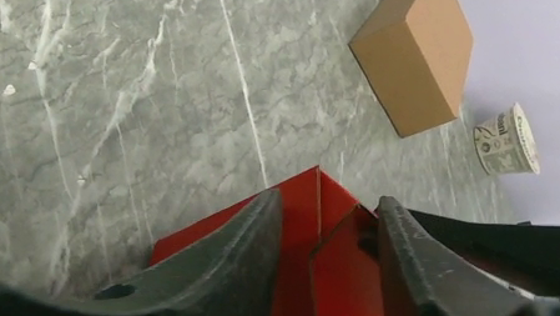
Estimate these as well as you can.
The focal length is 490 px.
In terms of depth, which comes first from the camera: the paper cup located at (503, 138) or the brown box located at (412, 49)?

the brown box

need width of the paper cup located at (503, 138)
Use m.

0.074 metres

